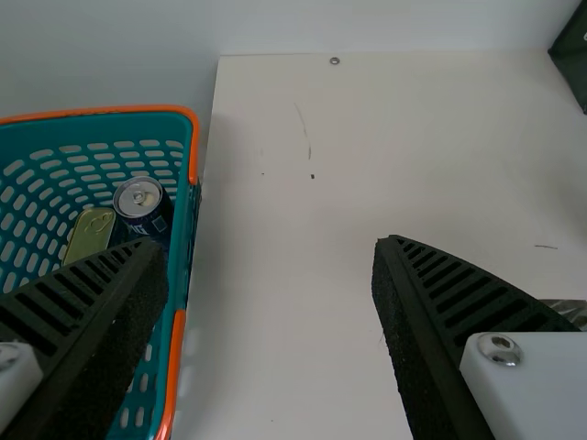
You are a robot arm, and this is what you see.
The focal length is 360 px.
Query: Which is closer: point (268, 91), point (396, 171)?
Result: Point (396, 171).
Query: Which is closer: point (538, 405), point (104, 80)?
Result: Point (538, 405).
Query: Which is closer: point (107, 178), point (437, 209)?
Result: Point (437, 209).
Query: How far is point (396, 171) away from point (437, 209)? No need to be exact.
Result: 0.06 meters.
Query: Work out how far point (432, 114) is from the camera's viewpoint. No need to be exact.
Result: 0.46 meters.
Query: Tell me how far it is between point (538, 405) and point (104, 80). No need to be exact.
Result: 0.65 meters.
